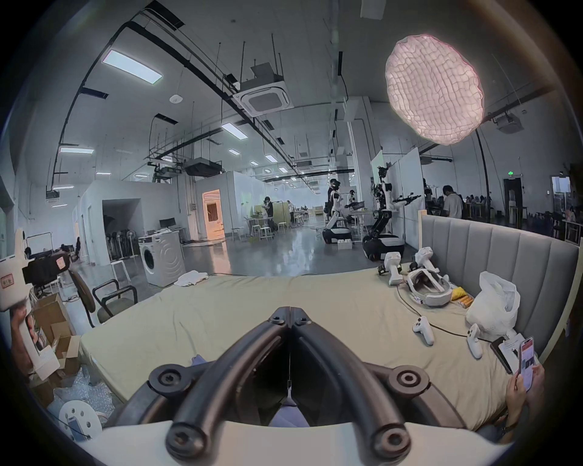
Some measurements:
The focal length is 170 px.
<question>how far the spot at pixel column 263, row 233 from the spot at pixel column 279, row 239
Give it in meters. Use a full sentence.</question>
<answer>Measured in 3D, the distance from the spot at pixel column 263, row 233 to the spot at pixel column 279, row 239 is 1.32 metres.</answer>
<question>Does the spot at pixel column 174, row 355 appear closer to the camera than the spot at pixel column 154, row 173 in this picture?</question>
<answer>Yes.</answer>
<question>What distance is the spot at pixel column 279, row 239 from the camera at? Give it in meters. Use a full sentence.</question>
<answer>Along the camera's viewing axis, the spot at pixel column 279, row 239 is 5.87 metres out.</answer>
<question>is the spot at pixel column 263, row 233 closer than 3.8 metres to the camera</question>
<answer>No.</answer>
